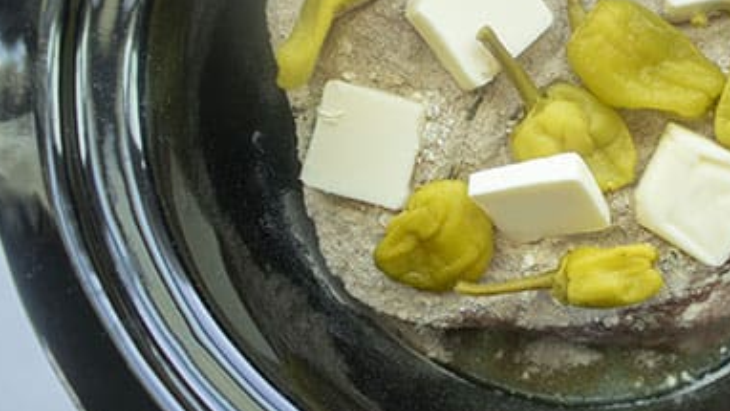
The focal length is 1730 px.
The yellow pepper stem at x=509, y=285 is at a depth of 50.3 centimeters.
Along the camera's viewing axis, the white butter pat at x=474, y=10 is 51.5 centimeters out.
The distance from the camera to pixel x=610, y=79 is 50.7 centimeters.
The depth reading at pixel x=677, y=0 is 52.0 centimeters.
